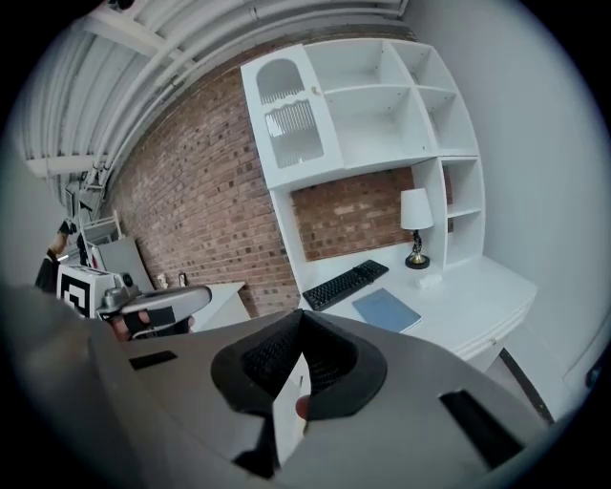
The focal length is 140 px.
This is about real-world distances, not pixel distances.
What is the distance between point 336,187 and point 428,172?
48.2 centimetres

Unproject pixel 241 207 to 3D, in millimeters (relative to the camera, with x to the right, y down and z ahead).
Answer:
(-438, -237, 918)

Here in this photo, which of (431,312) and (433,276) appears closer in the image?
(431,312)

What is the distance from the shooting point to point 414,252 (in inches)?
25.14

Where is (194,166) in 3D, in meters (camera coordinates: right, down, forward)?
(-0.857, -0.585, 0.872)

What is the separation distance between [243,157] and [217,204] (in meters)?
0.390

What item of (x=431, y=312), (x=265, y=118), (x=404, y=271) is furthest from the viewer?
(x=404, y=271)

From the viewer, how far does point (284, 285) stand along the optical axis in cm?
104.3

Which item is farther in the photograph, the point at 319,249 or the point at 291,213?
the point at 319,249

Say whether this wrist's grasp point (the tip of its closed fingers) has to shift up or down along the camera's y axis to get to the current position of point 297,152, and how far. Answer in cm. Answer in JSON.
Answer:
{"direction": "up", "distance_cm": 39.2}

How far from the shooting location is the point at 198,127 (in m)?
0.776

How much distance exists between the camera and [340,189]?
79.7 cm

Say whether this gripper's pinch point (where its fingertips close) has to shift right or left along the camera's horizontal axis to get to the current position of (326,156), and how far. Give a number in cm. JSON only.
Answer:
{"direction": "right", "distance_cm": 8.1}

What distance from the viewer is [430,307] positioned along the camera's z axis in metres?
0.383

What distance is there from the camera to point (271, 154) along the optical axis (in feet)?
1.634

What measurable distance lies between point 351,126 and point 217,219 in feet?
3.484

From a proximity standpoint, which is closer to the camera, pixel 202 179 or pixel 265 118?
pixel 265 118

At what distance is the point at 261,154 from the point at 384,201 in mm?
702

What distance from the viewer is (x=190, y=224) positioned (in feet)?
3.354

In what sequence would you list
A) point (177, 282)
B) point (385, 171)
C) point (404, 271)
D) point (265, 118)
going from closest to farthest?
point (265, 118) → point (404, 271) → point (385, 171) → point (177, 282)

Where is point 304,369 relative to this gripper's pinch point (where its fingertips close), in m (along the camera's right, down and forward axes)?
(0.003, 0.300, 0.219)

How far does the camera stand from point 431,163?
465 mm

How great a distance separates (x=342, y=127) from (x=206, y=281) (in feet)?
5.152

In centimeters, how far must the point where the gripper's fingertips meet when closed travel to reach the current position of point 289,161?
53.6

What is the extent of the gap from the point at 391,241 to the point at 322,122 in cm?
75.9

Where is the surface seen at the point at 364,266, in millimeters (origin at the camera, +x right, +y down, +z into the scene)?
(313, 130, 733)

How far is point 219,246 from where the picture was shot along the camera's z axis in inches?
40.73
